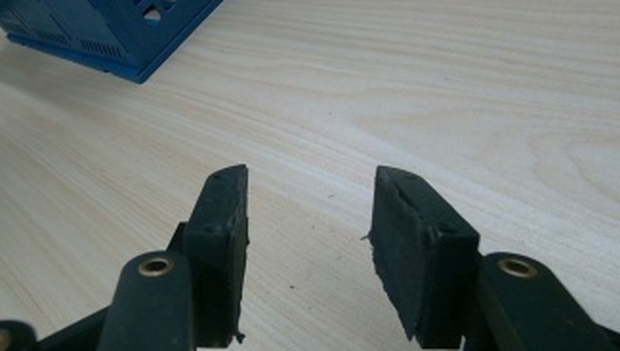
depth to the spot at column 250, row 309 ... 0.165 m
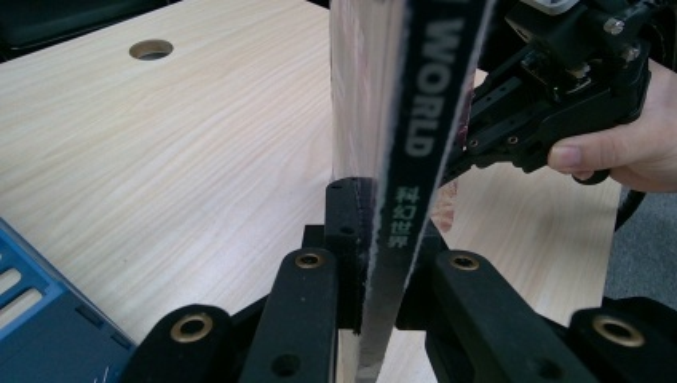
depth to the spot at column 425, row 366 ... 0.214 m
